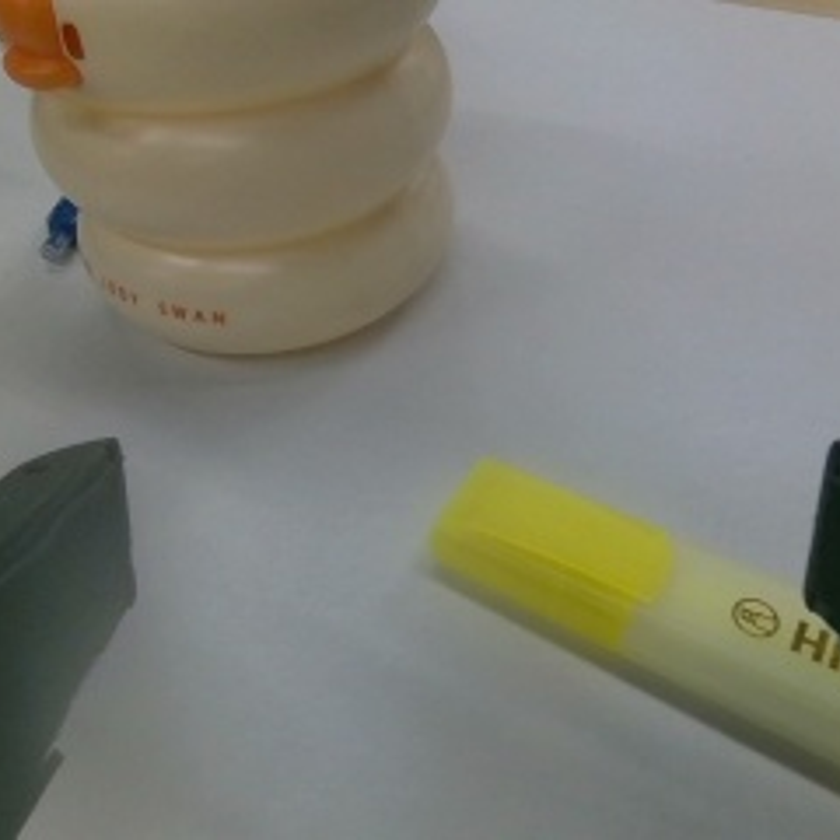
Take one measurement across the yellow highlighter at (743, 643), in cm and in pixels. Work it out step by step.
Real span ≈ 2.6 cm
Endpoints: (704, 718), (776, 582)
Apparent span = √((776 − 704)² + (718 − 582)²) = 154 px
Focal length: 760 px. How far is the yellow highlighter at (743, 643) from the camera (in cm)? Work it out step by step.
Distance = focal length × real span ÷ apparent span = 760 × 2.6 ÷ 154 = 12.8 cm
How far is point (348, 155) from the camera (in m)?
0.163
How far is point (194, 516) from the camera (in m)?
0.165
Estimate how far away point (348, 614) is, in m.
0.146
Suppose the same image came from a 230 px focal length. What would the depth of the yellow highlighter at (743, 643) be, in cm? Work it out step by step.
Distance = focal length × real span ÷ apparent span = 230 × 2.6 ÷ 154 = 3.9 cm
